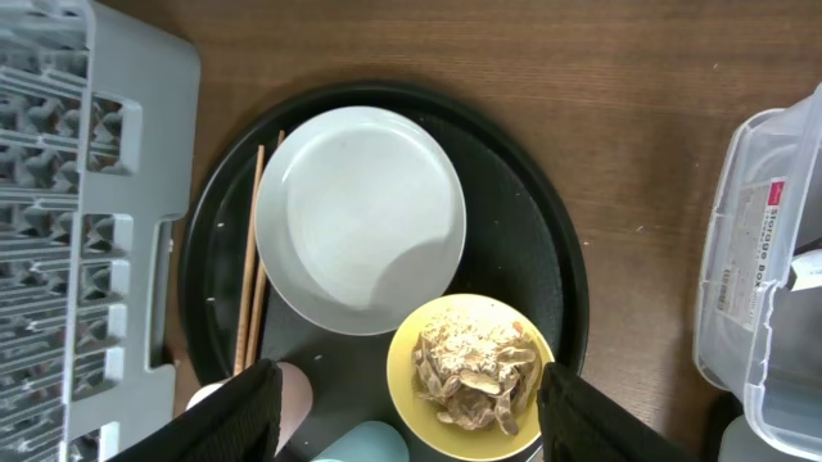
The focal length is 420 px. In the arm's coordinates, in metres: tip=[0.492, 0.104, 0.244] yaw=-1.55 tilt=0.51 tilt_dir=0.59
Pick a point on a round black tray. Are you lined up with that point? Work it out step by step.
Round black tray: pixel (520, 265)
Spot straight below the gripper: (497, 274)
Offset right in the picture: about 0.017 m
Offset up in the picture: about 0.008 m
Picture right, in the arm's axes = (cos(yaw), sin(yaw)) = (cos(-1.55), sin(-1.55)) = (0.021, -1.000)
Picture up, in the arm's axes = (-sin(yaw), cos(yaw)) = (1.000, 0.021)
Move = offset right * picture right + offset up * picture up = 0.017 * (0.021, -1.000) + 0.008 * (1.000, 0.021) = (0.008, -0.017) m
New position = tip + move = (0.492, 0.104) + (0.008, -0.017) = (0.500, 0.087) m
Length of the move = sqrt(0.008^2 + (-0.017)^2) = 0.019 m
Lined up (within 0.02 m)? 0.019 < 0.02, so yes
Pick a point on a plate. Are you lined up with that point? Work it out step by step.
Plate: pixel (361, 209)
Spot straight below the gripper: (497, 274)
Offset right in the picture: about -0.115 m
Offset up in the picture: about 0.051 m
Picture right, in the arm's axes = (cos(yaw), sin(yaw)) = (cos(-1.55), sin(-1.55)) = (0.021, -1.000)
Picture up, in the arm's axes = (-sin(yaw), cos(yaw)) = (1.000, 0.021)
Move = offset right * picture right + offset up * picture up = -0.115 * (0.021, -1.000) + 0.051 * (1.000, 0.021) = (0.049, 0.116) m
New position = tip + move = (0.492, 0.104) + (0.049, 0.116) = (0.541, 0.220) m
Length of the move = sqrt(0.049^2 + 0.116^2) = 0.126 m
Lined up (within 0.02 m)? 0.126 >= 0.02, so no
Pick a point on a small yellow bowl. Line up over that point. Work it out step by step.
Small yellow bowl: pixel (483, 444)
Spot straight below the gripper: (497, 274)
Offset right in the picture: about -0.006 m
Offset up in the picture: about -0.119 m
Picture right, in the arm's axes = (cos(yaw), sin(yaw)) = (cos(-1.55), sin(-1.55)) = (0.021, -1.000)
Picture up, in the arm's axes = (-sin(yaw), cos(yaw)) = (1.000, 0.021)
Move = offset right * picture right + offset up * picture up = -0.006 * (0.021, -1.000) + (-0.119) * (1.000, 0.021) = (-0.119, 0.004) m
New position = tip + move = (0.492, 0.104) + (-0.119, 0.004) = (0.373, 0.108) m
Length of the move = sqrt((-0.119)^2 + 0.004^2) = 0.119 m
Already lined up (within 0.02 m)? 0.119 >= 0.02, so no
